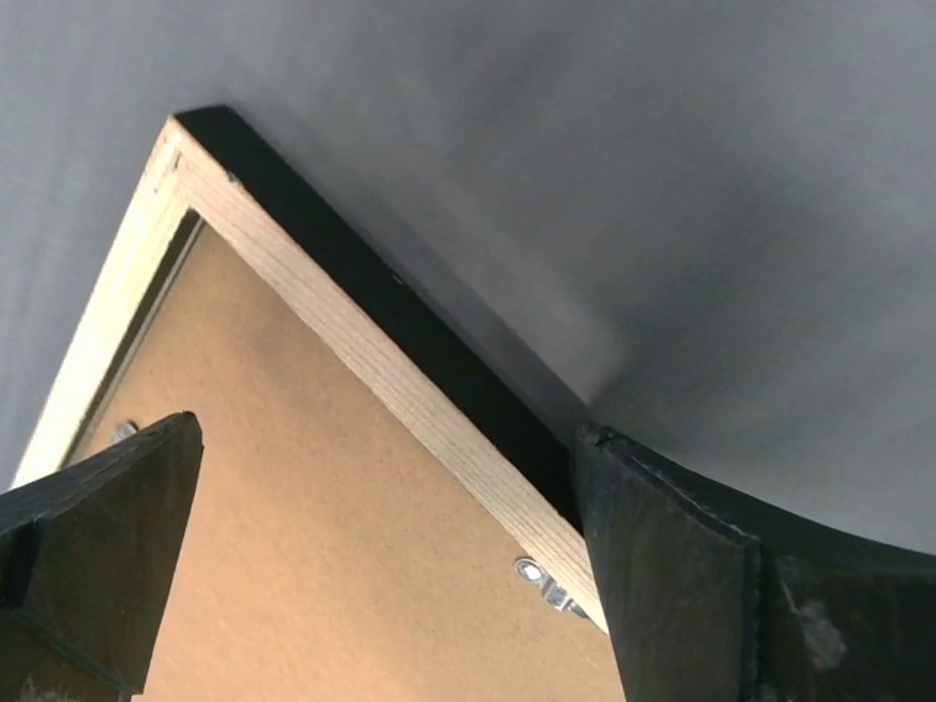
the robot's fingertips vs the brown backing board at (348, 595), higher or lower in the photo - Higher
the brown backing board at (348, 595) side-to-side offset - Left 0.012 m
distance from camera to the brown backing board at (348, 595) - 0.210 m
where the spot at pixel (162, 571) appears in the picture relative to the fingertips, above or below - Below
